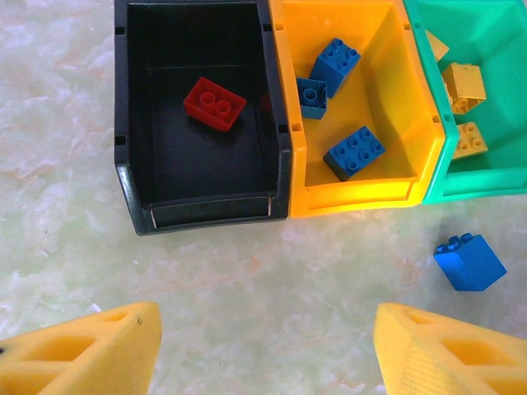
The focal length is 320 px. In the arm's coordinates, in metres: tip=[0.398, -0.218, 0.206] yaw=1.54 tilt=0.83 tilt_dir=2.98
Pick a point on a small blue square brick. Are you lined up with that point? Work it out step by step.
Small blue square brick: pixel (471, 265)
Where the gripper would land if it went straight down: (236, 300)
Gap right in the picture ≈ 0.197 m
Gap up in the picture ≈ 0.030 m
Picture right, in the arm's axes = (cos(yaw), sin(yaw)) = (cos(1.54), sin(1.54)) = (0.031, 1.000)
Picture up, in the arm's axes = (-sin(yaw), cos(yaw)) = (-1.000, 0.031)
Move = gap right · picture right + gap up · picture up = 0.197 · (0.031, 1.000) + 0.030 · (-1.000, 0.031) = (-0.024, 0.198) m
Goal = tip + move = (0.398, -0.218) + (-0.024, 0.198) = (0.374, -0.020) m
Distance to move = √((-0.024)² + 0.198²) = 0.199 m
Lined up (within 0.02 m)? 0.199 ≥ 0.02, so no
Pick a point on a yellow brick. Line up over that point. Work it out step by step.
Yellow brick: pixel (464, 80)
Where the gripper would land if it went straight down: (236, 300)
Gap right in the picture ≈ 0.219 m
Gap up in the picture ≈ 0.213 m
Picture right, in the arm's axes = (cos(yaw), sin(yaw)) = (cos(1.54), sin(1.54)) = (0.031, 1.000)
Picture up, in the arm's axes = (-sin(yaw), cos(yaw)) = (-1.000, 0.031)
Move = gap right · picture right + gap up · picture up = 0.219 · (0.031, 1.000) + 0.213 · (-1.000, 0.031) = (-0.206, 0.226) m
Goal = tip + move = (0.398, -0.218) + (-0.206, 0.226) = (0.192, 0.008) m
Distance to move = √((-0.206)² + 0.226²) = 0.306 m
Lined up already (within 0.02 m)? 0.306 ≥ 0.02, so no
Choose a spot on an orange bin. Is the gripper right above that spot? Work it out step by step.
Orange bin: pixel (384, 96)
Where the gripper would land if it went straight down: (236, 300)
Gap right in the picture ≈ 0.131 m
Gap up in the picture ≈ 0.186 m
Picture right, in the arm's axes = (cos(yaw), sin(yaw)) = (cos(1.54), sin(1.54)) = (0.031, 1.000)
Picture up, in the arm's axes = (-sin(yaw), cos(yaw)) = (-1.000, 0.031)
Move = gap right · picture right + gap up · picture up = 0.131 · (0.031, 1.000) + 0.186 · (-1.000, 0.031) = (-0.182, 0.137) m
Goal = tip + move = (0.398, -0.218) + (-0.182, 0.137) = (0.216, -0.081) m
Distance to move = √((-0.182)² + 0.137²) = 0.228 m
Lined up (within 0.02 m)? 0.228 ≥ 0.02, so no
